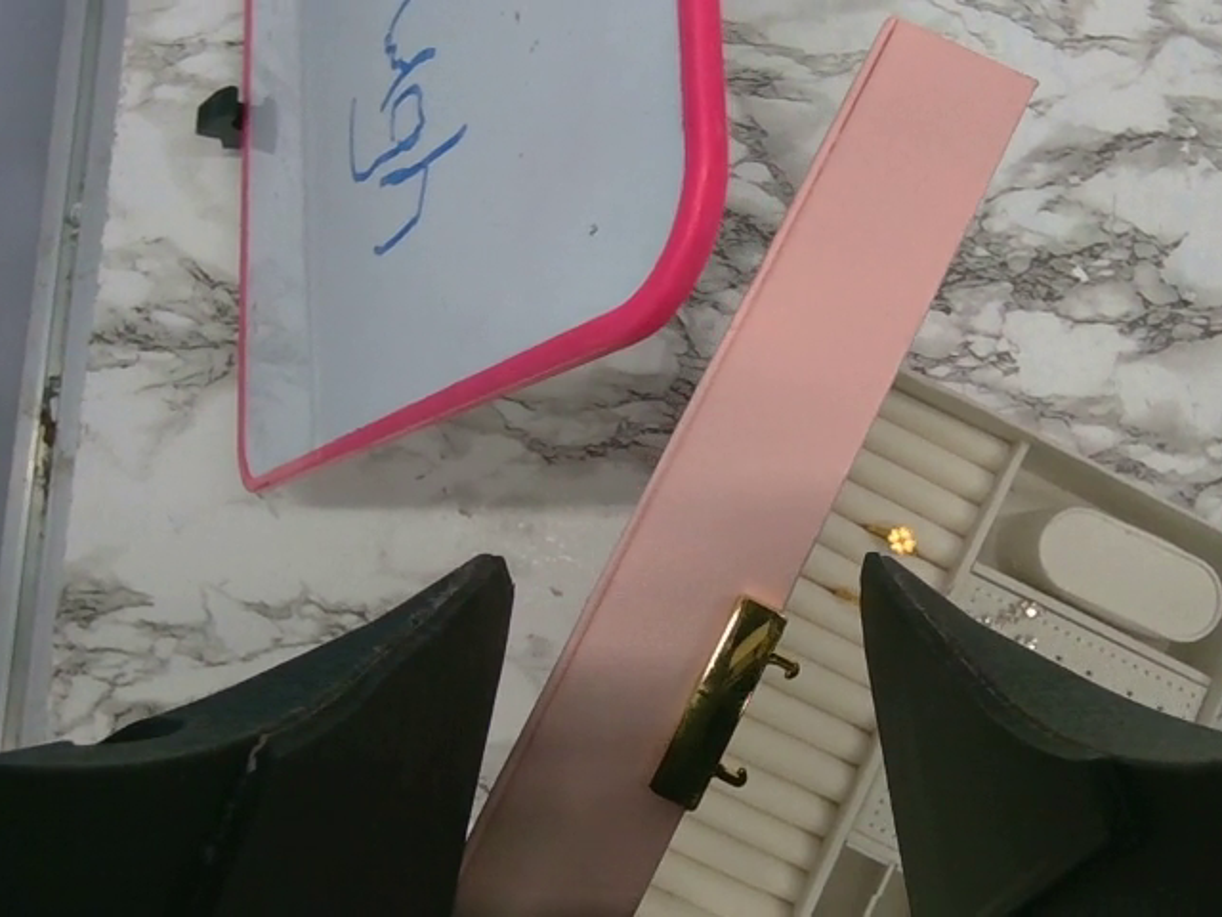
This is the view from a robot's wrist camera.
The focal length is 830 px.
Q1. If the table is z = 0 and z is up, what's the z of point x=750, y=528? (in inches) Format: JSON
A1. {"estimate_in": 10}

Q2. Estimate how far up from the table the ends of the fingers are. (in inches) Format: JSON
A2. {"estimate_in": 9}

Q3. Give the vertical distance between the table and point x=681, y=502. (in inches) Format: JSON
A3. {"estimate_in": 10}

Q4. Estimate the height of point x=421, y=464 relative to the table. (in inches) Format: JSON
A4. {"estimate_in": 0}

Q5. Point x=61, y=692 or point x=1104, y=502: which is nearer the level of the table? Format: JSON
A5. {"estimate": "point x=61, y=692"}

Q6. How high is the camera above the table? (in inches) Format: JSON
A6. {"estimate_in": 15}

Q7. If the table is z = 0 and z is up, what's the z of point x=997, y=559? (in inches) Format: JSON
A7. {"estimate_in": 3}

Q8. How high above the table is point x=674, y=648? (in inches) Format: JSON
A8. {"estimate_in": 10}

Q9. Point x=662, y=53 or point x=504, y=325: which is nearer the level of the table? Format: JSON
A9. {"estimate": "point x=504, y=325"}

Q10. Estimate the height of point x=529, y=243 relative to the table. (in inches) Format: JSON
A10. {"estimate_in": 9}

